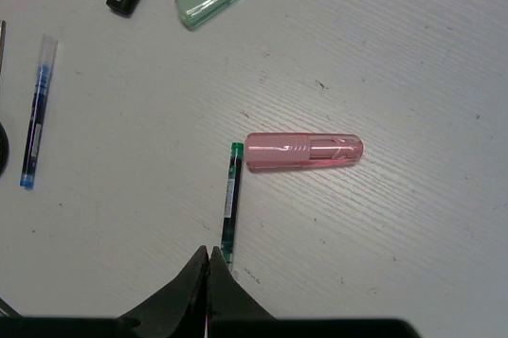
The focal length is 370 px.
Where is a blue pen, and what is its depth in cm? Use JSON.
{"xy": [48, 43], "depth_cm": 34.4}
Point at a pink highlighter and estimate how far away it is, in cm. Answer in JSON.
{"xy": [269, 151], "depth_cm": 27.3}
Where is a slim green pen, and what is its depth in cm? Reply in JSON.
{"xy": [227, 240], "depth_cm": 28.2}
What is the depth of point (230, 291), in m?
0.10
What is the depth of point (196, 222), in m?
0.30
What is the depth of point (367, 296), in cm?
26.2
